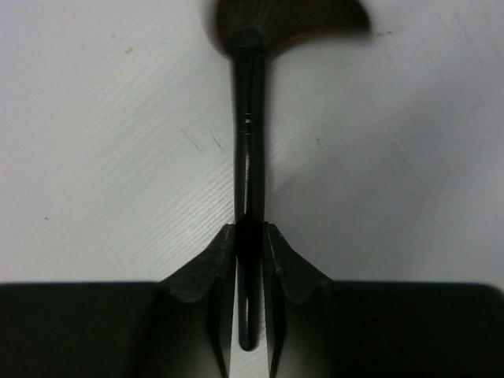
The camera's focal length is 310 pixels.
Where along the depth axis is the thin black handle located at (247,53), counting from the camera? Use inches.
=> 5.5
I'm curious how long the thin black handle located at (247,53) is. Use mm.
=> 151
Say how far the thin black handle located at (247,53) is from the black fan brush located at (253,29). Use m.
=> 0.011
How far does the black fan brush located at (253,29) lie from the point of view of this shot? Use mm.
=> 139
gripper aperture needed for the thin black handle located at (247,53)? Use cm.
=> 1.4
